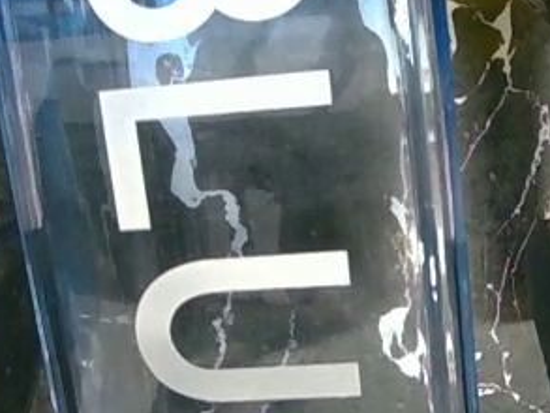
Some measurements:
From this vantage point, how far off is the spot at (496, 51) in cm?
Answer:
18.5 cm
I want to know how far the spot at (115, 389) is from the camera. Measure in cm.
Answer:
11.3 cm
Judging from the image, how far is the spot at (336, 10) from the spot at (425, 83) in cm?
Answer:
1.4 cm
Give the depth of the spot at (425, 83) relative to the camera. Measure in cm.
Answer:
9.9 cm
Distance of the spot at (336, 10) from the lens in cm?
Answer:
9.5 cm
